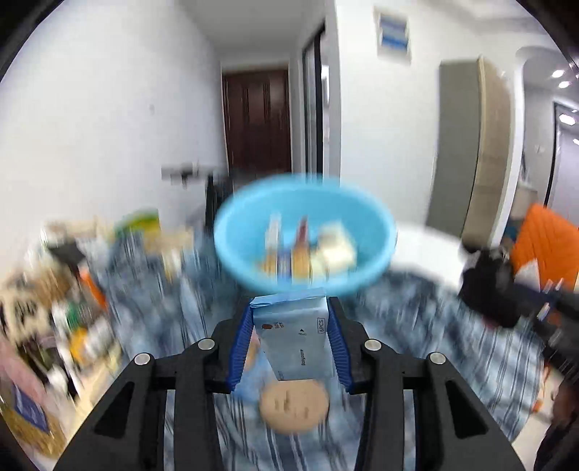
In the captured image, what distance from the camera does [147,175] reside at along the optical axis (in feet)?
3.488

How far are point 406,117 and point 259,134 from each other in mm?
3030

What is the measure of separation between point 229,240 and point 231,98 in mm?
4133

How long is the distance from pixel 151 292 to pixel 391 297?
0.399 metres

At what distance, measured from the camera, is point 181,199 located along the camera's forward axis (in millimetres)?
1626

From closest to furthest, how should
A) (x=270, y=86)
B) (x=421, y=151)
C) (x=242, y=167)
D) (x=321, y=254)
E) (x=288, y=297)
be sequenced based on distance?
1. (x=288, y=297)
2. (x=321, y=254)
3. (x=421, y=151)
4. (x=270, y=86)
5. (x=242, y=167)

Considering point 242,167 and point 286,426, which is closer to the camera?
point 286,426

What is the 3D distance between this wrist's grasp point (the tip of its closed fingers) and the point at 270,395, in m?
0.174

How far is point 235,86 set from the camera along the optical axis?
323.9 centimetres

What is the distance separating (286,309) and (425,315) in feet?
0.981

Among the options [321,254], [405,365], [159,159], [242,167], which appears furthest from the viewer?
[242,167]

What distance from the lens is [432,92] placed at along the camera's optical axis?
126.0 centimetres

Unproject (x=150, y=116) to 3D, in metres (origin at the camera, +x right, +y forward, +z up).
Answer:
(-0.862, 1.013, 0.800)

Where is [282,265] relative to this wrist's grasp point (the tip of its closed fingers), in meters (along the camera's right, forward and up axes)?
(-0.011, 0.235, 0.001)

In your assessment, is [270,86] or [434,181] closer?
[434,181]

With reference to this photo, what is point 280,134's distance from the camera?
3.842 meters

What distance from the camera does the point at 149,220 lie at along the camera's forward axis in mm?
540

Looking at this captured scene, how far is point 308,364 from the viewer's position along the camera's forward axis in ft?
0.417

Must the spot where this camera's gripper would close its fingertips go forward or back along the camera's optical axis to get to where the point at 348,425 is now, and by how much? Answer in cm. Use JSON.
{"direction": "forward", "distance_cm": 6.0}

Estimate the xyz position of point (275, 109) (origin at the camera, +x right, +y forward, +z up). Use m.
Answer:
(-0.259, 3.570, 2.507)

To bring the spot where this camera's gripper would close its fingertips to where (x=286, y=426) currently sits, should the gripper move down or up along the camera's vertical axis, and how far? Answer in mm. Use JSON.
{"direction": "down", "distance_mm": 170}

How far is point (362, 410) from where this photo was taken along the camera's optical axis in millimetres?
207

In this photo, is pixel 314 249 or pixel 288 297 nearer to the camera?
pixel 288 297

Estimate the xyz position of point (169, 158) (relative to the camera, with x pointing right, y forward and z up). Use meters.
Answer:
(-0.875, 1.370, 0.630)

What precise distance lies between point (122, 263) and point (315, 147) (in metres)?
2.624

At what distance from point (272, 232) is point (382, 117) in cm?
156.1

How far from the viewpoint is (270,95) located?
3.419m
